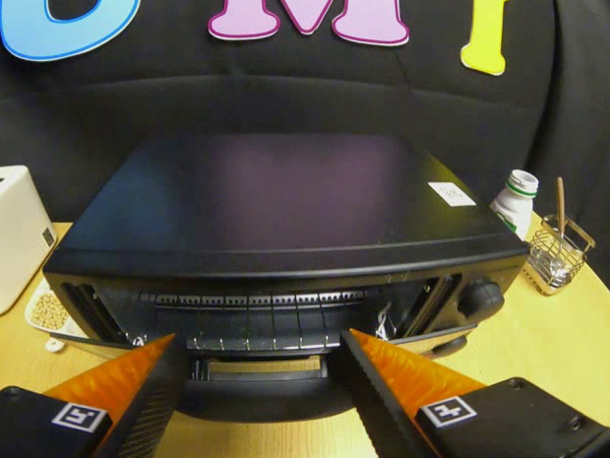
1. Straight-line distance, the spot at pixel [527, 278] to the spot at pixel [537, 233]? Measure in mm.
143 mm
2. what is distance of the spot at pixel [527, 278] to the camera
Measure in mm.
424 mm
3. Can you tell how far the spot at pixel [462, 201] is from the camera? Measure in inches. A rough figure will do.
10 in
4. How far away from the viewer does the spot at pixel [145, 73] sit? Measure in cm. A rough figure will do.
43 cm
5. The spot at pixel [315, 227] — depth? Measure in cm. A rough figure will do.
20 cm
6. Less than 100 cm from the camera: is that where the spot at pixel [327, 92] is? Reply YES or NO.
YES
